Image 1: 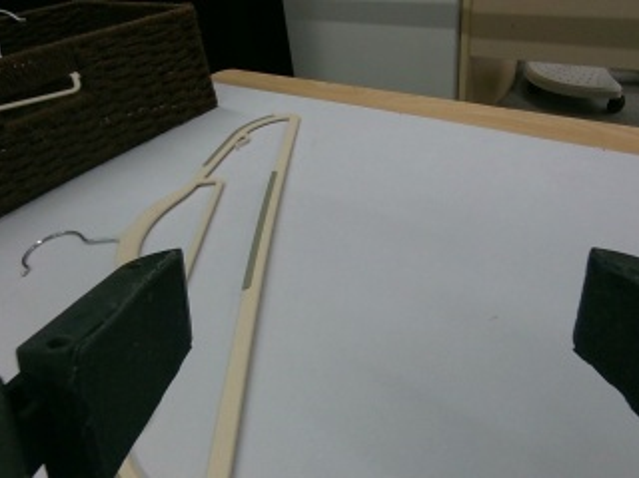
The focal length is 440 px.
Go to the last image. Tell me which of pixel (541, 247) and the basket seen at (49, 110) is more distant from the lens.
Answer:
The basket seen at (49, 110).
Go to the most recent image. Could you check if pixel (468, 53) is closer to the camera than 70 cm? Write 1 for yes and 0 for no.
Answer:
0
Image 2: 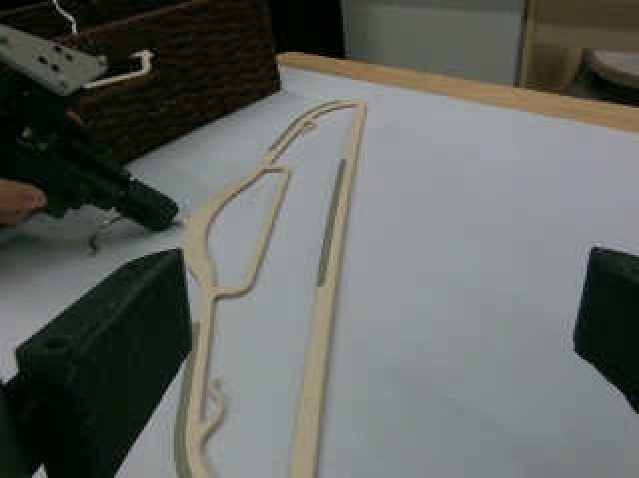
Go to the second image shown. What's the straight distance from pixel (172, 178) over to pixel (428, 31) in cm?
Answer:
134.1 cm.
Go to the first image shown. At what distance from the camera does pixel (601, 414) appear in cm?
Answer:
19.1 cm.
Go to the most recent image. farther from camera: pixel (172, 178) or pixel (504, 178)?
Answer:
Pixel (172, 178).
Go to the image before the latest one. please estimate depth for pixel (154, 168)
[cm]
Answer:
45.1 cm.
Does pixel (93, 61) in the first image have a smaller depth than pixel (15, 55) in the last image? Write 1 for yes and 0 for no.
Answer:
0
